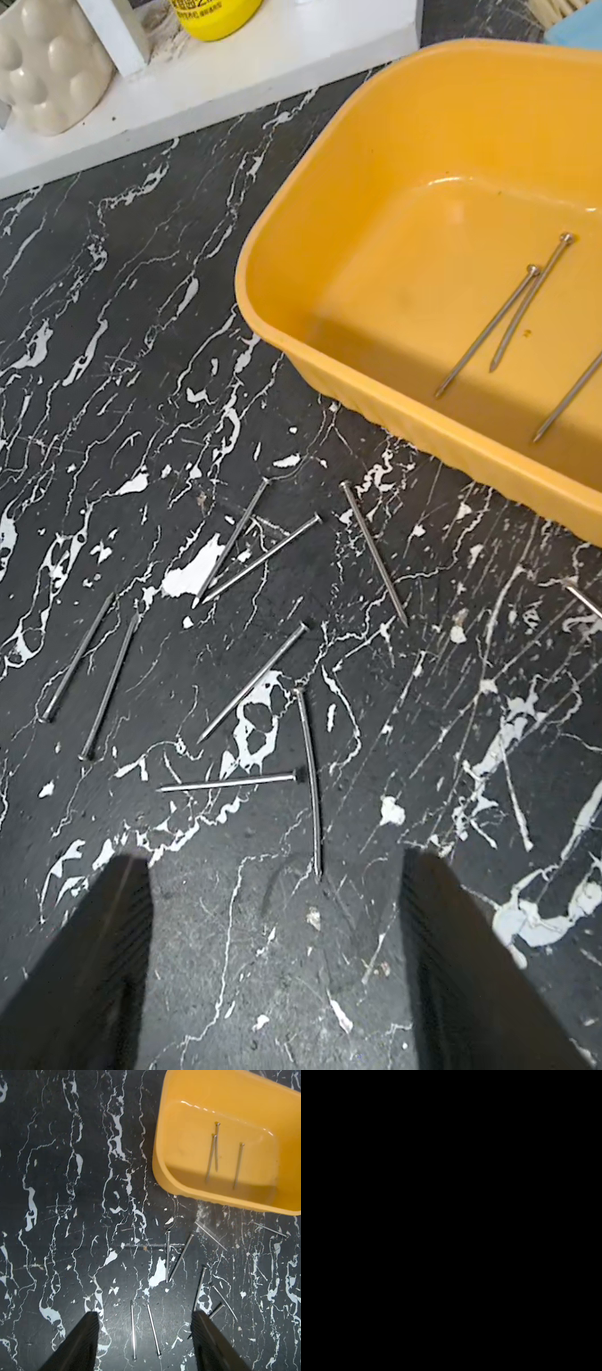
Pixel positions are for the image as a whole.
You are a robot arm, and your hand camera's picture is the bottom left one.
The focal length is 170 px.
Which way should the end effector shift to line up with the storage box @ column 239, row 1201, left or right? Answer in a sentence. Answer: The storage box @ column 239, row 1201 lies to the gripper's right.
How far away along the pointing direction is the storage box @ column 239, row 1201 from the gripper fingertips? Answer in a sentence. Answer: The remaining forward travel before the fingers are even with the storage box @ column 239, row 1201 is 13.7 cm.
